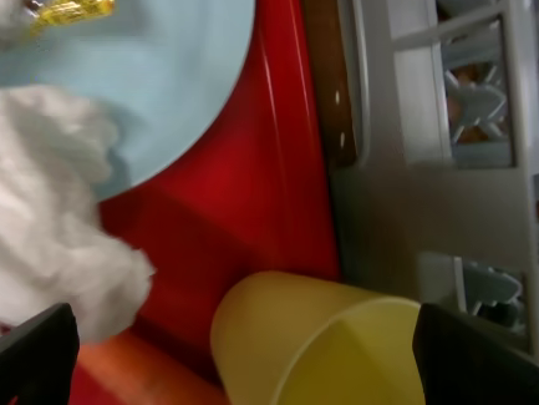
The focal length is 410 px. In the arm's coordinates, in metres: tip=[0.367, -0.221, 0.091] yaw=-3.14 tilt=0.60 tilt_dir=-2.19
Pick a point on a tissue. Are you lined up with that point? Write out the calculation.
Tissue: pixel (14, 231)
Going straight down, the gripper lands at: (170, 258)
Offset right in the image ≈ -0.055 m
Offset up in the image ≈ 0.019 m
Image right, in the arm's axes = (cos(yaw), sin(yaw)) = (cos(-3.14), sin(-3.14)) = (-1.000, -0.002)
Image up, in the arm's axes = (-sin(yaw), cos(yaw)) = (0.002, -1.000)
Move = offset right × image right + offset up × image up = -0.055 × (-1.000, -0.002) + 0.019 × (0.002, -1.000) = (0.055, -0.019) m
New position = tip + move = (0.367, -0.221) + (0.055, -0.019) = (0.422, -0.240) m
Distance to move = √(0.055² + (-0.019)²) = 0.058 m
Lined up (within 0.02 m)? 0.058 ≥ 0.02, so no
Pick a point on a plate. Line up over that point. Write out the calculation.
Plate: pixel (188, 70)
Going straight down, the gripper lands at: (170, 258)
Offset right in the image ≈ 0.006 m
Offset up in the image ≈ 0.085 m
Image right, in the arm's axes = (cos(yaw), sin(yaw)) = (cos(-3.14), sin(-3.14)) = (-1.000, -0.002)
Image up, in the arm's axes = (-sin(yaw), cos(yaw)) = (0.002, -1.000)
Move = offset right × image right + offset up × image up = 0.006 × (-1.000, -0.002) + 0.085 × (0.002, -1.000) = (-0.006, -0.085) m
New position = tip + move = (0.367, -0.221) + (-0.006, -0.085) = (0.361, -0.306) m
Distance to move = √((-0.006)² + (-0.085)²) = 0.085 m
Lined up before the move (within 0.02 m)? 0.085 ≥ 0.02, so no
